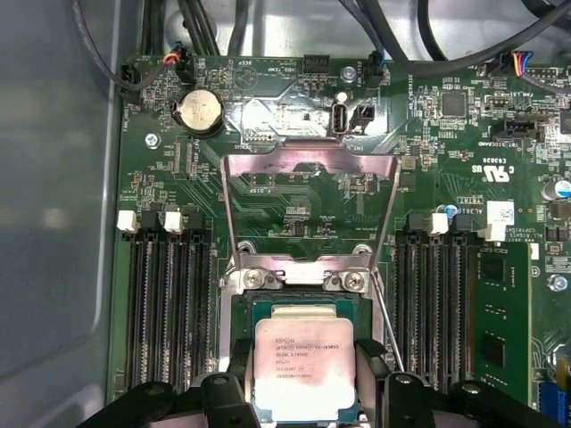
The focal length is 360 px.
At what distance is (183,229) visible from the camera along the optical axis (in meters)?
0.157

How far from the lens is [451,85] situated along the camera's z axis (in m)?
0.173

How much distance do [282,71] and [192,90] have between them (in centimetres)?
4.5

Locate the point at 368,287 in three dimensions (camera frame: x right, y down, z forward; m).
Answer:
(0.040, 0.032, 0.164)

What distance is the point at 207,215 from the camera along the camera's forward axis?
0.556 feet

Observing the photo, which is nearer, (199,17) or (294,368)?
(294,368)

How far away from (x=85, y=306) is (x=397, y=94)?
0.568 ft

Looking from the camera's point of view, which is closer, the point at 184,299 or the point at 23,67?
the point at 23,67

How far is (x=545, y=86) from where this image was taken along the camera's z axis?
17.1 centimetres

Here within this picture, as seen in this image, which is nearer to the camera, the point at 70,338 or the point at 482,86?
the point at 70,338

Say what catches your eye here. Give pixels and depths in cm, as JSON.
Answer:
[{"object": "cpu cover", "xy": [310, 164], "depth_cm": 16.9}, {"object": "green circuit board", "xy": [428, 160], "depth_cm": 16.9}]

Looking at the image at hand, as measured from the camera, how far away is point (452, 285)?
0.534 feet

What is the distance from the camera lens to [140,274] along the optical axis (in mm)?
165

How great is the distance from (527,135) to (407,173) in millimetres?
62

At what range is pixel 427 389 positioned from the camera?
0.111 metres

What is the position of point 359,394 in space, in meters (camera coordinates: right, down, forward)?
(0.031, 0.073, 0.145)

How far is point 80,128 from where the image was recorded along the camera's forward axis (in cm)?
14.4

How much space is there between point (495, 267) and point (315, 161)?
90 millimetres
